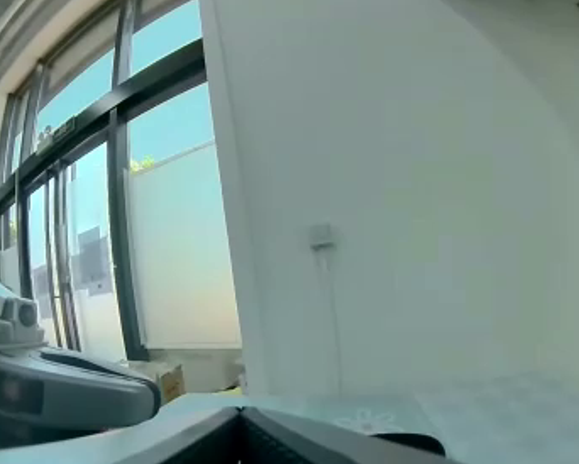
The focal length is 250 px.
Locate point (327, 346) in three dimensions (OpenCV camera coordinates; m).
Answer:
(0.147, 0.404, 0.859)

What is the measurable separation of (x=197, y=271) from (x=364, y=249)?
3.068 ft

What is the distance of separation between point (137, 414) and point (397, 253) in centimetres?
88.2

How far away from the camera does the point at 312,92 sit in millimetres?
1007

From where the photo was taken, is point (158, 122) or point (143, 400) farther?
point (158, 122)

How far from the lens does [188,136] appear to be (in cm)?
150.3

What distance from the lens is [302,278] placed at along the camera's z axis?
3.005 ft

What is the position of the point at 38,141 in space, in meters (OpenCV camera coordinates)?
(-2.324, -1.018, 1.758)

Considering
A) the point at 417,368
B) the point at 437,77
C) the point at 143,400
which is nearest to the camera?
the point at 143,400

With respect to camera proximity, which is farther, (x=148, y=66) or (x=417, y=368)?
(x=148, y=66)

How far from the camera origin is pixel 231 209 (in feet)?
3.295

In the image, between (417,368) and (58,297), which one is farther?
(58,297)

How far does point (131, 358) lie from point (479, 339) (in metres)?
1.883

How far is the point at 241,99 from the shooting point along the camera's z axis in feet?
3.539

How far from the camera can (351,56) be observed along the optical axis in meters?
0.993

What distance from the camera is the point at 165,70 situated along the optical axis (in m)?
1.483

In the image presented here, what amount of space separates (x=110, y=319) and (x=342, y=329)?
1.582m

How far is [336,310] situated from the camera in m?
0.873

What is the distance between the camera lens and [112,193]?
151.1 centimetres

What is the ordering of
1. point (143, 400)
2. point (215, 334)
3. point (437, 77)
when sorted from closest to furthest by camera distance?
point (143, 400) < point (437, 77) < point (215, 334)

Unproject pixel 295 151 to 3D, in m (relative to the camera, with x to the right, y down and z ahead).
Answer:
(0.026, -0.308, 0.989)

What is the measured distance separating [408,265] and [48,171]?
276.7cm

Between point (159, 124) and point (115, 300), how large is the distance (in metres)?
1.248
